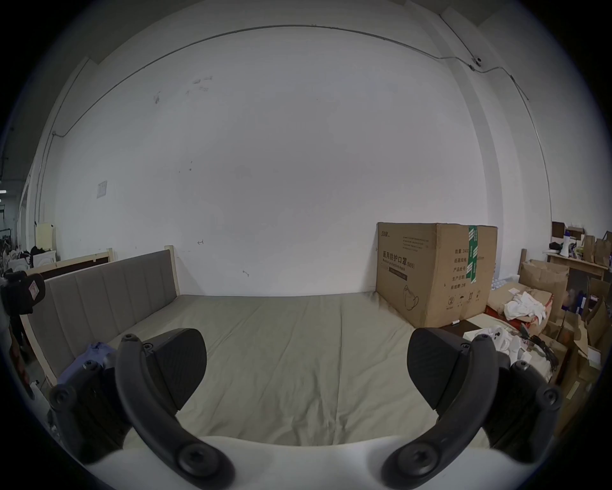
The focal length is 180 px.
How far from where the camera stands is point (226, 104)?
1.04 metres

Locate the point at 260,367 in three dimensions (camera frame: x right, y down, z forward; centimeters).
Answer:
(-15.5, 42.3, 52.2)

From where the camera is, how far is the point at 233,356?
0.57 metres

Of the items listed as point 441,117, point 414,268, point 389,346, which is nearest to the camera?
point 389,346

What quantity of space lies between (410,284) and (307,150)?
1.03m

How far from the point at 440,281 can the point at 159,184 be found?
1910 mm

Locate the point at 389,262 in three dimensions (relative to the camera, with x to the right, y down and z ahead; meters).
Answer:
(0.521, 0.106, 1.042)

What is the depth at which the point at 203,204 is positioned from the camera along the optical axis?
1121 millimetres

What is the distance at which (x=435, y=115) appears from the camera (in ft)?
3.50

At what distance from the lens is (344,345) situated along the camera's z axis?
0.65 m

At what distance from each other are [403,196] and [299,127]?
2.912 ft

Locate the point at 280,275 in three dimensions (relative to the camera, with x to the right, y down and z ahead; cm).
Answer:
(-17.4, 20.1, 120.1)

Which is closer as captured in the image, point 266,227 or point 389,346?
point 389,346

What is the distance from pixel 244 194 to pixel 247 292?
2.204 ft

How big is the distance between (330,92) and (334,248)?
1205 mm

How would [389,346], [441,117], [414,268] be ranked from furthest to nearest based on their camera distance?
[441,117]
[414,268]
[389,346]

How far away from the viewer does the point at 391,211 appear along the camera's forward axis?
1.18m

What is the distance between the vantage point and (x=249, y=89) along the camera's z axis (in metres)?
1.03

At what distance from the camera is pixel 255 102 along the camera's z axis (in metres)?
1.05

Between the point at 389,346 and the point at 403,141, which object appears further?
the point at 403,141

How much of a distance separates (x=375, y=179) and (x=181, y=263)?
1.54 m

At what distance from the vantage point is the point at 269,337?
0.72m

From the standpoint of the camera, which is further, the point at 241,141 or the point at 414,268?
the point at 241,141
